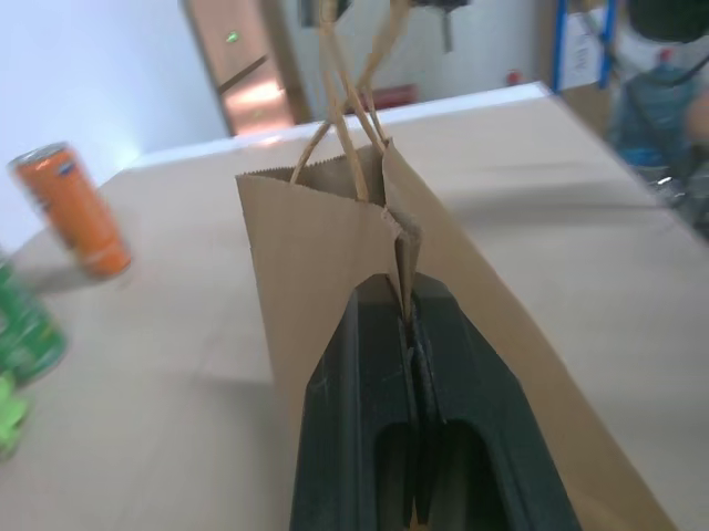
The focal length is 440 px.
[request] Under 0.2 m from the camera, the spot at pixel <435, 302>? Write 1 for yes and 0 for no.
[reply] 1
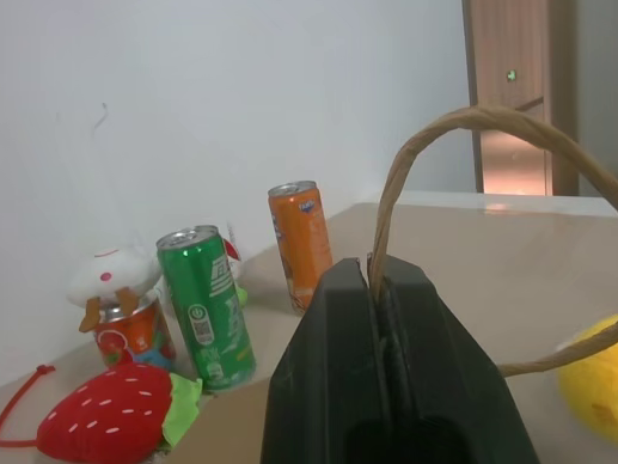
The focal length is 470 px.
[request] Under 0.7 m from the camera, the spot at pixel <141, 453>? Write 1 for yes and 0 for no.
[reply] 1
